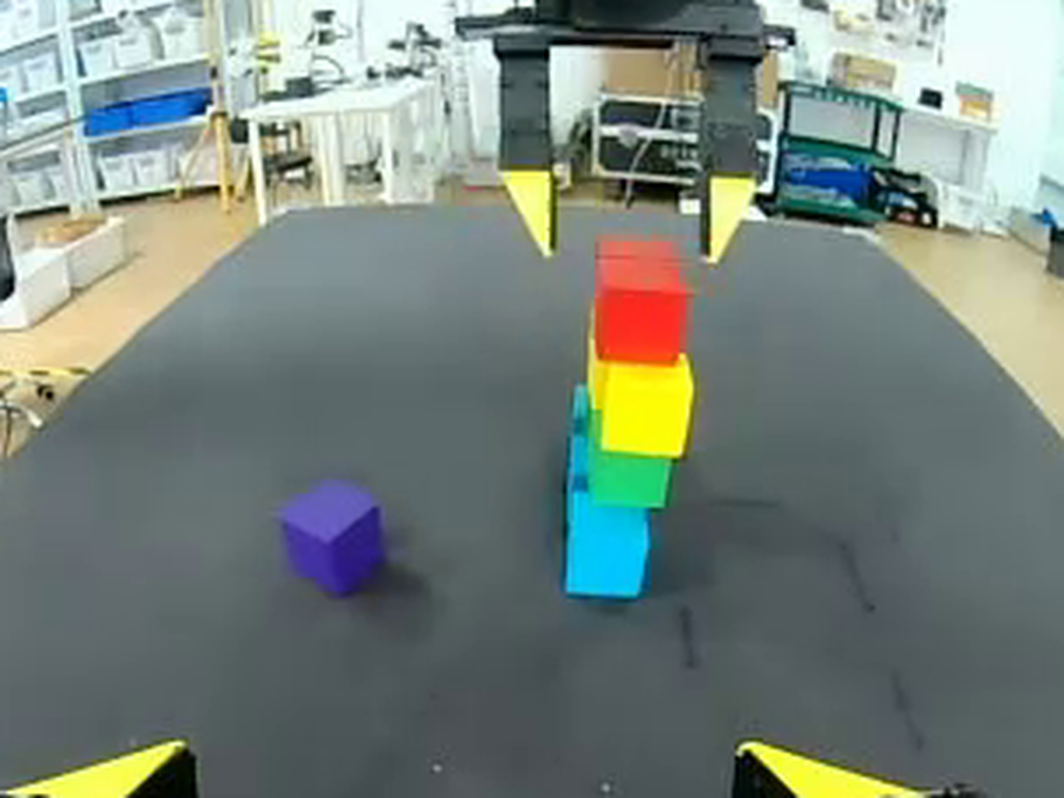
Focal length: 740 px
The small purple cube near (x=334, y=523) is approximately 3.8 cm in width.
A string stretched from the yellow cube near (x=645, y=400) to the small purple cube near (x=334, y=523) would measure 12.7 cm.
